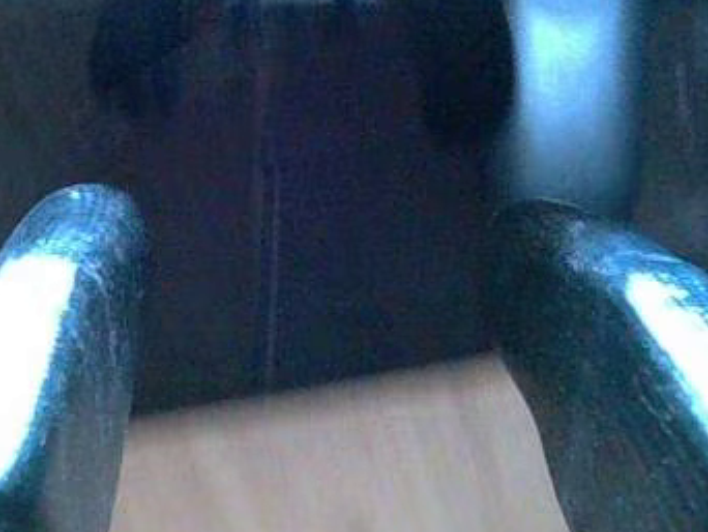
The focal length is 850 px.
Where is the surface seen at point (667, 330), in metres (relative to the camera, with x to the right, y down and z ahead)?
(0.024, 0.005, 0.067)

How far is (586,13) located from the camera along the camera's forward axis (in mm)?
115

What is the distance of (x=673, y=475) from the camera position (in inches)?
2.52

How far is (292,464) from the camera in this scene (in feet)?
0.75

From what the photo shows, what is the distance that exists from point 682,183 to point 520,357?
5.8 centimetres

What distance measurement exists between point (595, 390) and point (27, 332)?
48mm

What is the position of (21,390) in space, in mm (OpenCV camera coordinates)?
(-24, 9, 59)

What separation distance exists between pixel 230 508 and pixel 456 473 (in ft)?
0.21

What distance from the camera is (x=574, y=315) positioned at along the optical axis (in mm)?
77

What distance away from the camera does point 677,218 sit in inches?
5.44

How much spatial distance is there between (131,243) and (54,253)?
0.044 ft

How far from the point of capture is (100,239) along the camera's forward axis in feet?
0.26

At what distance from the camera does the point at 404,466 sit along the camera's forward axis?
23.2 centimetres

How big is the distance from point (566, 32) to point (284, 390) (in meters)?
0.08

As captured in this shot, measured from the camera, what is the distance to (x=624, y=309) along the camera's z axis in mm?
70

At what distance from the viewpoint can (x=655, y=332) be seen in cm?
6.7

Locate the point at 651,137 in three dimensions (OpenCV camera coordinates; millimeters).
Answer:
(45, -20, 128)
